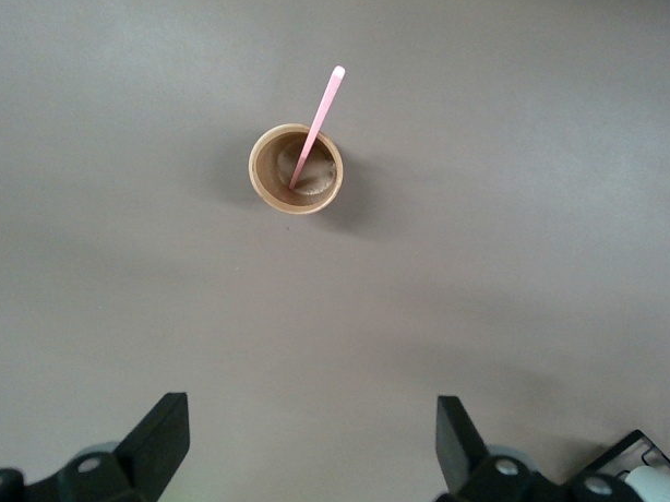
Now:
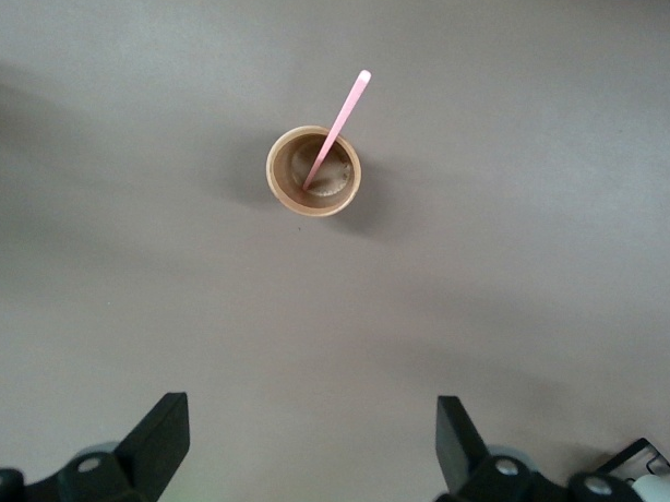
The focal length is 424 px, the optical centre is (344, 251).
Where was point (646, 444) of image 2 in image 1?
[641, 436]
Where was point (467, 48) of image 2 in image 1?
[449, 44]
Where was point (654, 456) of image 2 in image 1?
[648, 448]
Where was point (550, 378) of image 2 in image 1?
[543, 371]
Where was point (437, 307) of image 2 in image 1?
[427, 303]
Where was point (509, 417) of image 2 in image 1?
[503, 412]
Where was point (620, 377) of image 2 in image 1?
[613, 369]
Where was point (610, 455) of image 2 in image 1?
[605, 448]
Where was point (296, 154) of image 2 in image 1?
[281, 153]
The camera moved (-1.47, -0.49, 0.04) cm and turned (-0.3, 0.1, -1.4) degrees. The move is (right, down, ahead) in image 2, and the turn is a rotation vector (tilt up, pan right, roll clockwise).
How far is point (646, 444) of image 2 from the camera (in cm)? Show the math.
In image 1: (641, 436)
Lens distortion: small
With the camera's turn undone = (641, 436) rotated by (0.3, -0.1, 1.4) degrees = (635, 440)
Parallax in x = 635 - 646 = -11 px
Pixels from centre = 635 - 344 = 291 px
Depth = (focal length * move right - pixels from centre * move ahead) / parallax = (424 * (-1.47) - 291 * 0.04) / (-11) = (-623.28 - 11.64) / (-11) = -634.92 / (-11) = 57.7 cm
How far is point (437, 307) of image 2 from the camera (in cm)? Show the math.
In image 1: (427, 303)
Lens distortion: small
With the camera's turn undone = (427, 303) rotated by (0.3, -0.1, 1.4) degrees = (425, 303)
Parallax in x = 425 - 437 = -12 px
Pixels from centre = 425 - 344 = 81 px
Depth = (focal length * move right - pixels from centre * move ahead) / parallax = (424 * (-1.47) - 81 * 0.04) / (-12) = (-623.28 - 3.24) / (-12) = -626.52 / (-12) = 52.2 cm
